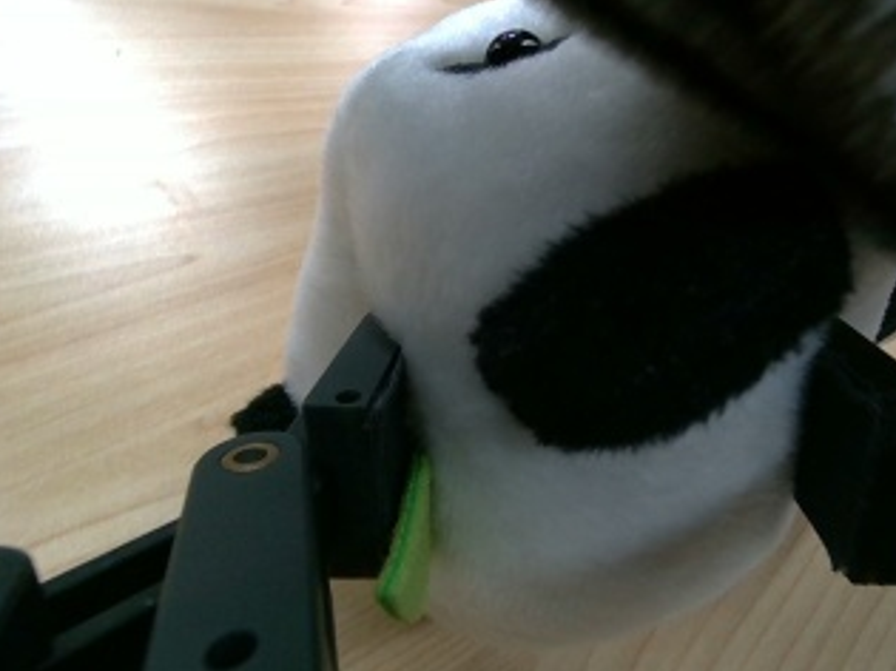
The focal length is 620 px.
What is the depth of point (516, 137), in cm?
7.8
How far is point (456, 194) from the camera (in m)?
0.081
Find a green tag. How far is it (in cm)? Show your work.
Position in the image: (408, 541)
Edges: (399, 617), (415, 456)
Apparent span = √((415 − 399)² + (617 − 456)²) = 162 px
True span ≈ 2.2 cm
Distance from the camera = focal length × true span ÷ apparent span = 620 × 2.2 ÷ 162 = 8.4 cm
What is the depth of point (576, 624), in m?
0.098
